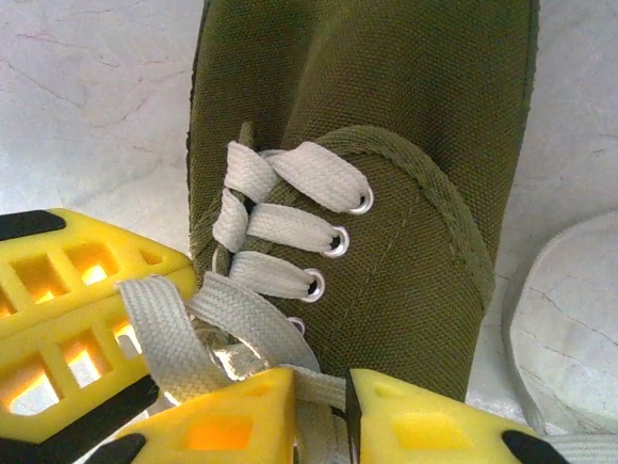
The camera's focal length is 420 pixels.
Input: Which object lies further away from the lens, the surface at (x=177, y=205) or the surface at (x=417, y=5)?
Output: The surface at (x=177, y=205) is deeper.
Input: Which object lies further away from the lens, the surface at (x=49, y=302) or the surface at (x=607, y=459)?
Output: The surface at (x=607, y=459) is deeper.
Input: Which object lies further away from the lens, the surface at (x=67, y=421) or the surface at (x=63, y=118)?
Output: The surface at (x=63, y=118) is deeper.
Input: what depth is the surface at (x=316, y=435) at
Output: I'd say 3.7 inches.
